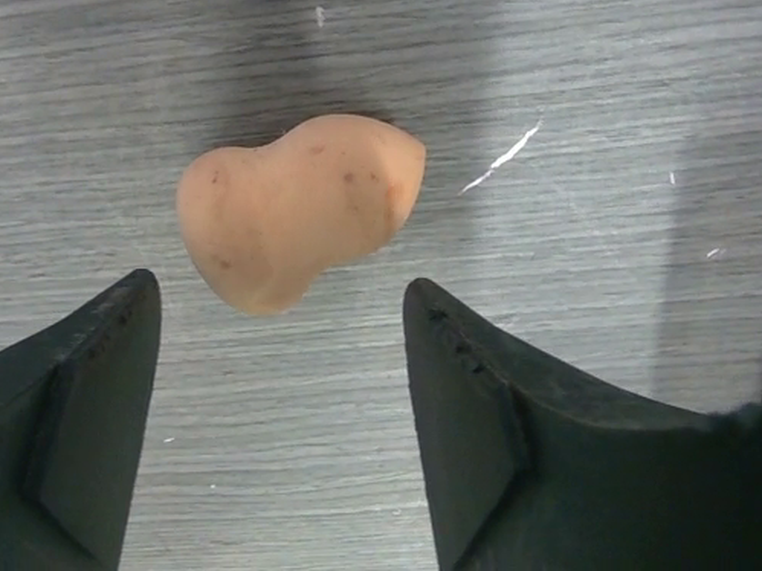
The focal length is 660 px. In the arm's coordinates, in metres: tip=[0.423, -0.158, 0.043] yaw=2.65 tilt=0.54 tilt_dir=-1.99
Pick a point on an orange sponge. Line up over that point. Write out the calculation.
Orange sponge: pixel (300, 209)
Going straight down, the gripper lands at: (278, 287)
Offset right in the picture ≈ 0.005 m
Offset up in the picture ≈ 0.022 m
Picture right, in the arm's axes = (cos(yaw), sin(yaw)) = (cos(2.65), sin(2.65)) = (-0.882, 0.472)
Picture up, in the arm's axes = (-sin(yaw), cos(yaw)) = (-0.472, -0.882)
Move = offset right × picture right + offset up × picture up = 0.005 × (-0.882, 0.472) + 0.022 × (-0.472, -0.882) = (-0.015, -0.017) m
New position = tip + move = (0.423, -0.158) + (-0.015, -0.017) = (0.408, -0.175) m
Length of the move = √((-0.015)² + (-0.017)²) = 0.023 m
Lined up before moving (within 0.02 m)? 0.023 ≥ 0.02, so no
